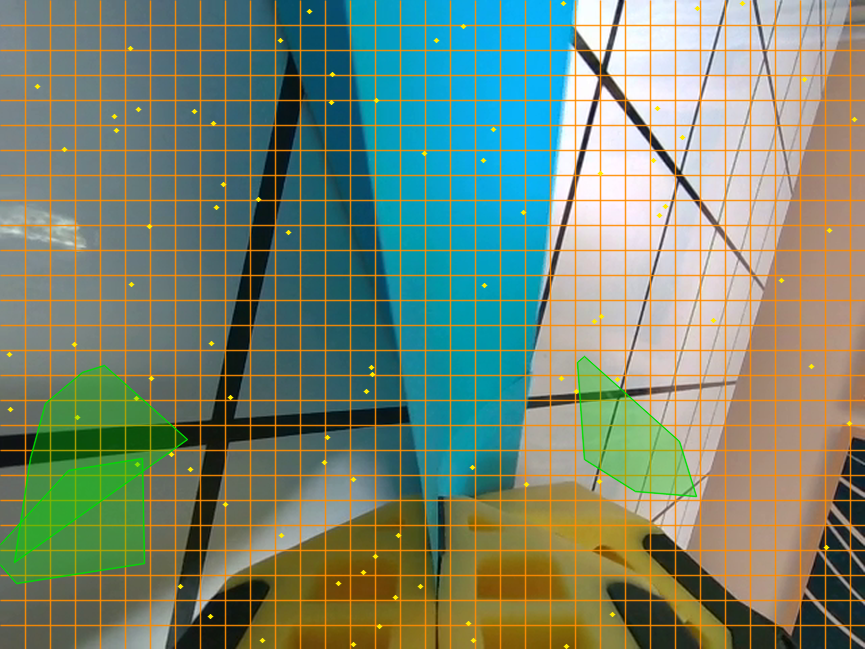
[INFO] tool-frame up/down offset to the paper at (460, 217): up: 1.7 in
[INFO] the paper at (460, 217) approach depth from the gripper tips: 1.6 in
